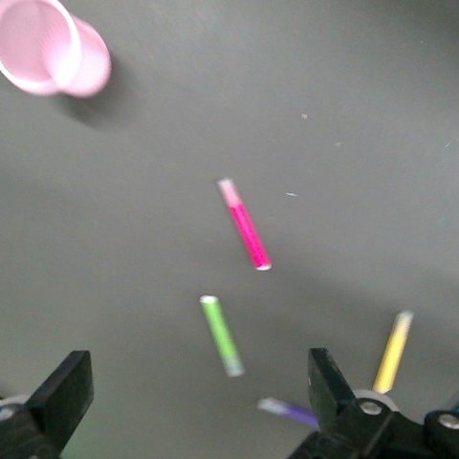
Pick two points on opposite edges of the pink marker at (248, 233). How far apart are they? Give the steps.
Actual span ≈ 13.5 cm
Edge pixels: (224, 178), (265, 270)
Span in the image = √((265 - 224)² + (270 - 178)²) = 101 px
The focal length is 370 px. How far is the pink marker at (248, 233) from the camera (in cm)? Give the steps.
Distance from the camera = focal length × actual span / span in the image = 370 × 13.5 / 101 = 49.5 cm
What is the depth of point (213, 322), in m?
0.529
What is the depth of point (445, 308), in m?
0.517
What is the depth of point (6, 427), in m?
0.099
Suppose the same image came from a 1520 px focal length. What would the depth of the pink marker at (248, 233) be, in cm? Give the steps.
Distance from the camera = focal length × actual span / span in the image = 1520 × 13.5 / 101 = 203.2 cm
